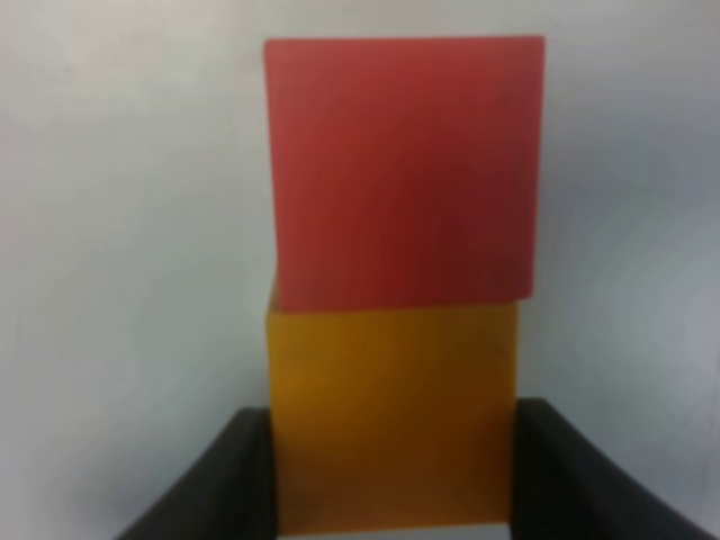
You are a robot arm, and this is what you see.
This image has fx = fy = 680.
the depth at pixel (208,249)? 140 millimeters.
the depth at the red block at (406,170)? 98 millimeters.
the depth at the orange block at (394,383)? 109 millimeters.
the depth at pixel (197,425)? 151 millimeters.
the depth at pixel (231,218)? 139 millimeters.
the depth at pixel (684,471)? 171 millimeters.
